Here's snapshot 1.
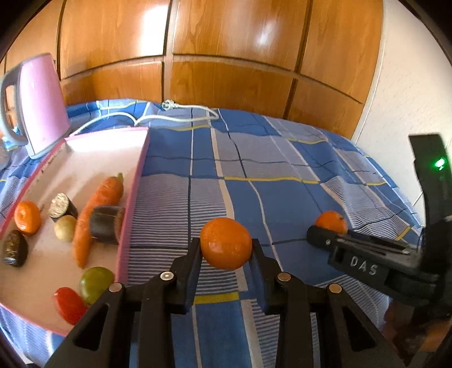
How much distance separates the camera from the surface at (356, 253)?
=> ~7.6 cm
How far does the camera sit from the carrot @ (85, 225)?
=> ~11.8 cm
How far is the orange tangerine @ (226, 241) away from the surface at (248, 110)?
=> ~49.5 cm
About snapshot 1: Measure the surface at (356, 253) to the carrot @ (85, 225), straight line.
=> ~20.8 cm
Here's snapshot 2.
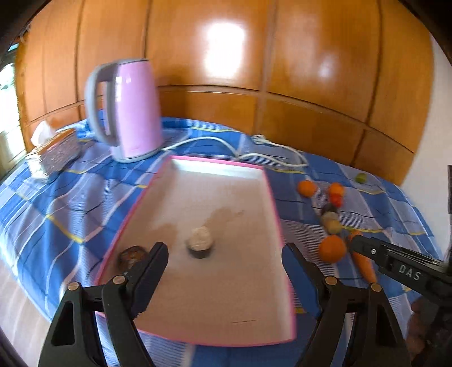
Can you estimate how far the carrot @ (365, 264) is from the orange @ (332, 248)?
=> ~7.4 cm
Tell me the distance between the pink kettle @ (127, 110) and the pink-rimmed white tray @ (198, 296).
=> ~36.2 cm
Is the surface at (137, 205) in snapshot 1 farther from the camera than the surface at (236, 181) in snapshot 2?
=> no
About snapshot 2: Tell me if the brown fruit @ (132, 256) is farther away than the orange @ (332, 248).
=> no
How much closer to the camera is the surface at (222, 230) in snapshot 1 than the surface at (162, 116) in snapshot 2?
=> 40.6 cm
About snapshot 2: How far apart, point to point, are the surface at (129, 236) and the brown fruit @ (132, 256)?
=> ~3.9 cm
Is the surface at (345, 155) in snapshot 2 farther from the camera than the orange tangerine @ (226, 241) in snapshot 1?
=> yes
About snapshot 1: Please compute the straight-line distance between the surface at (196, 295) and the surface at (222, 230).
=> ~5.8 cm
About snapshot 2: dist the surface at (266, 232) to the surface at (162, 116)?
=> ~50.4 cm
